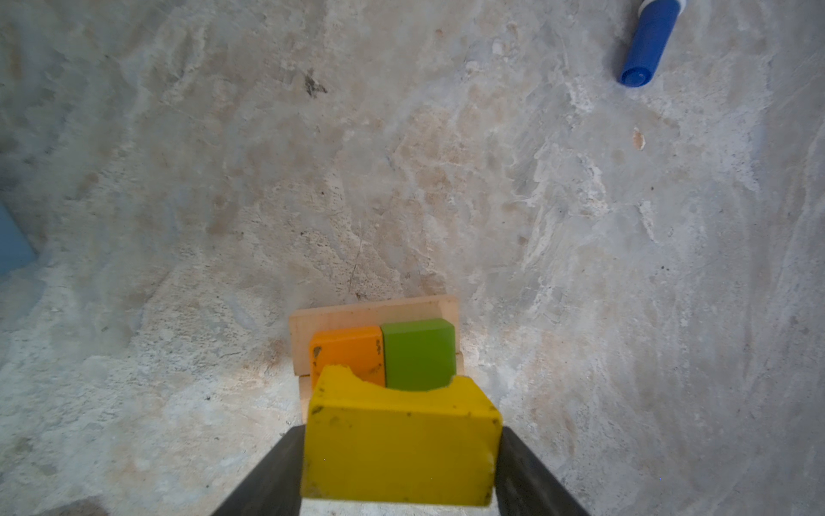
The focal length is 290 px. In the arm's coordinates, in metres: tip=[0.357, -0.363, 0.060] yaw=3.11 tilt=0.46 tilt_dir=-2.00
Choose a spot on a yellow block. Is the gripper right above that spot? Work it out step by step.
Yellow block: pixel (391, 445)
Spot straight below the gripper: (395, 442)
Gap right in the picture ≈ -0.003 m
Gap up in the picture ≈ 0.005 m
Picture right, in the arm's axes = (cos(yaw), sin(yaw)) = (cos(3.11), sin(3.11)) = (-1.000, 0.032)
Picture up, in the arm's axes = (-sin(yaw), cos(yaw)) = (-0.032, -1.000)
Move = gap right * picture right + gap up * picture up = -0.003 * (-1.000, 0.032) + 0.005 * (-0.032, -1.000) = (0.003, -0.005) m
New position = tip + move = (0.357, -0.363) + (0.003, -0.005) = (0.360, -0.368) m
Length of the move = sqrt(0.003^2 + (-0.005)^2) = 0.006 m
Lined up (within 0.02 m)? 0.006 < 0.02, so yes
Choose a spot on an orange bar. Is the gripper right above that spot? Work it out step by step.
Orange bar: pixel (353, 346)
Spot straight below the gripper: (395, 442)
Gap right in the picture ≈ -0.013 m
Gap up in the picture ≈ 0.024 m
Picture right, in the arm's axes = (cos(yaw), sin(yaw)) = (cos(3.11), sin(3.11)) = (-1.000, 0.032)
Picture up, in the arm's axes = (-sin(yaw), cos(yaw)) = (-0.032, -1.000)
Move = gap right * picture right + gap up * picture up = -0.013 * (-1.000, 0.032) + 0.024 * (-0.032, -1.000) = (0.012, -0.024) m
New position = tip + move = (0.357, -0.363) + (0.012, -0.024) = (0.369, -0.387) m
Length of the move = sqrt(0.012^2 + (-0.024)^2) = 0.027 m
Lined up (within 0.02 m)? 0.027 >= 0.02, so no
